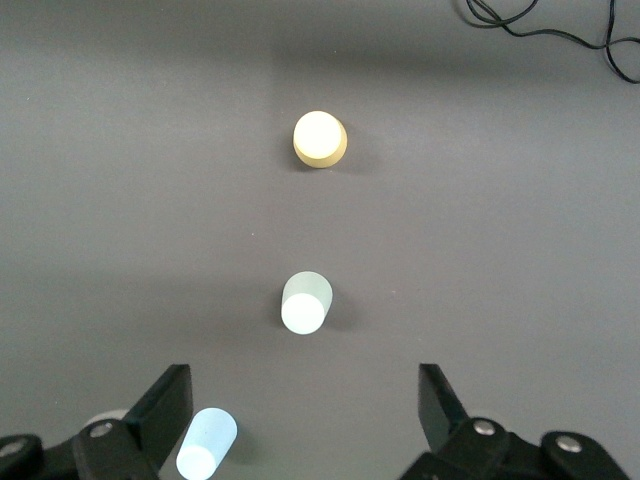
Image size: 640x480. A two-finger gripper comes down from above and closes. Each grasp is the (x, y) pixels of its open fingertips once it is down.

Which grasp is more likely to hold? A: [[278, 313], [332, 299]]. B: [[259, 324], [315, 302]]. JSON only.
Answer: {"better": "A", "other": "finger_hits_object"}

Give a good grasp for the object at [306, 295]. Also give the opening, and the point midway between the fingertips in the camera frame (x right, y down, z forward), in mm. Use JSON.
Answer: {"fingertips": [[277, 298], [332, 310]], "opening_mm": 75, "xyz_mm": [-23, 84, 515]}

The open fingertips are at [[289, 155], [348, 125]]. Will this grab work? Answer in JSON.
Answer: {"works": true}

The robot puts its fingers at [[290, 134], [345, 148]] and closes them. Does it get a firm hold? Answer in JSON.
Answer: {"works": true}

